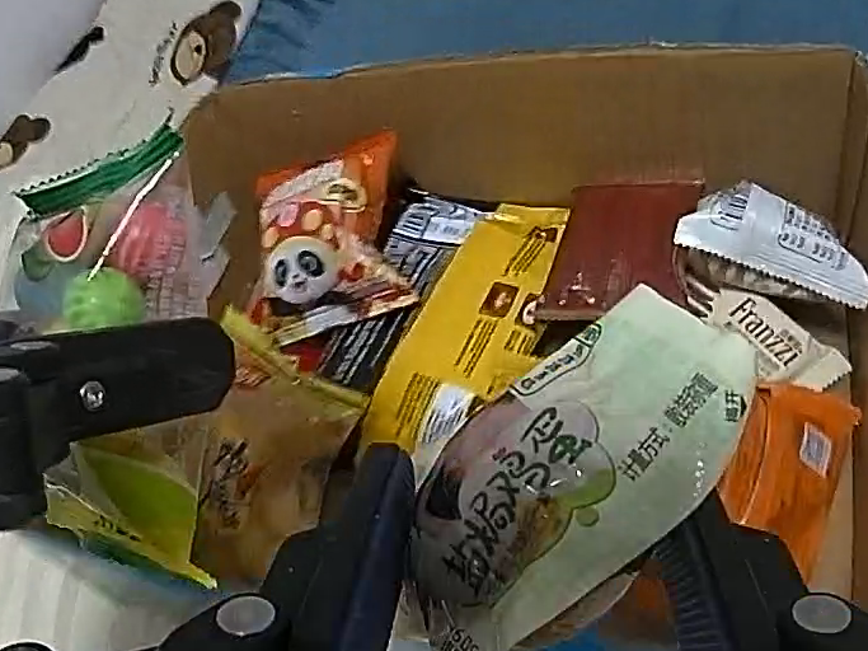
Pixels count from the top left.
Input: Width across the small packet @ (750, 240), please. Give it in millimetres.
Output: It's about 39 millimetres across.
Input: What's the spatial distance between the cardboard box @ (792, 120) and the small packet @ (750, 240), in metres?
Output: Somewhere around 0.07 metres.
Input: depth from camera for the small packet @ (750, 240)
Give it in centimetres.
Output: 31 centimetres from the camera.
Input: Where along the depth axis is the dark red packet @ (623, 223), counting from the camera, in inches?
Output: About 14 inches from the camera.
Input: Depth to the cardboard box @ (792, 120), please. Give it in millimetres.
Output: Approximately 341 millimetres.
